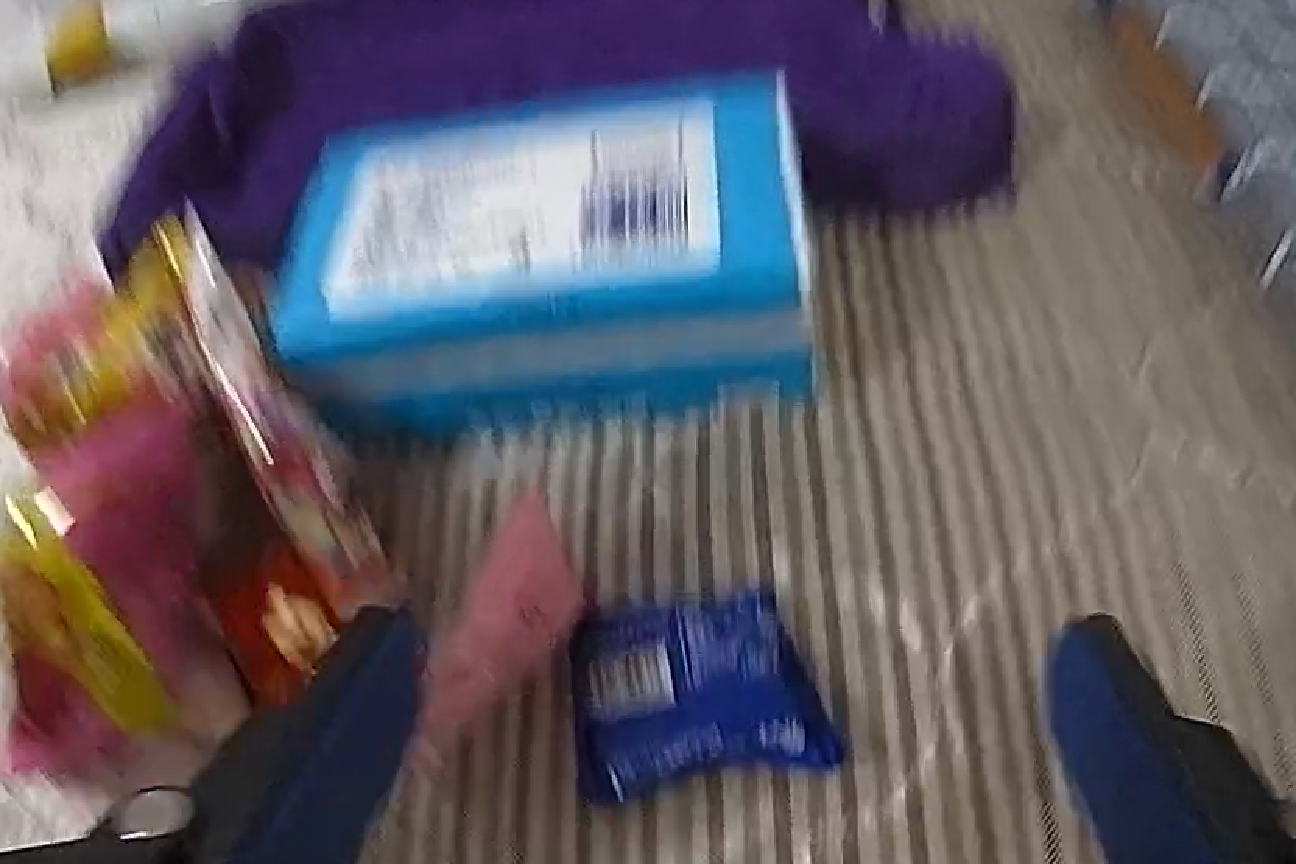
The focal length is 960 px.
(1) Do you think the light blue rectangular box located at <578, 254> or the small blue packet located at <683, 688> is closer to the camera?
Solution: The small blue packet is the nearer one.
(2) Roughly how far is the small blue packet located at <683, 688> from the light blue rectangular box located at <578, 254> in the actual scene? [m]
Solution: ~0.119 m
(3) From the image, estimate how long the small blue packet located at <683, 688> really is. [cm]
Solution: Estimated 5.8 cm.
